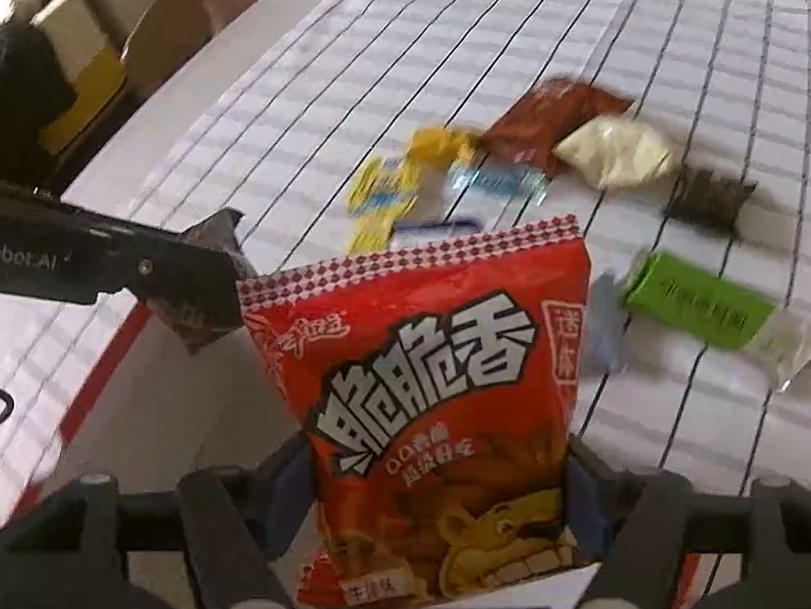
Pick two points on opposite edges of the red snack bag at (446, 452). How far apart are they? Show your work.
Actual size ≈ 8.2 cm
Edges: (408, 248), (473, 591)
Apparent size = sqrt((473 - 408)^2 + (591 - 248)^2) = 349 px
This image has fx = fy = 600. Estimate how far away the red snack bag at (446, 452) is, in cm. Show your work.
Distance from the camera = focal length * actual size / apparent size = 600 * 8.2 / 349 = 14.1 cm
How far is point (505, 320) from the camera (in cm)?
13.2
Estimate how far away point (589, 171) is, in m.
0.38
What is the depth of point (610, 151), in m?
0.37
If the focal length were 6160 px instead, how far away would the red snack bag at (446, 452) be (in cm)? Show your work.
Distance from the camera = focal length * actual size / apparent size = 6160 * 8.2 / 349 = 144.7 cm
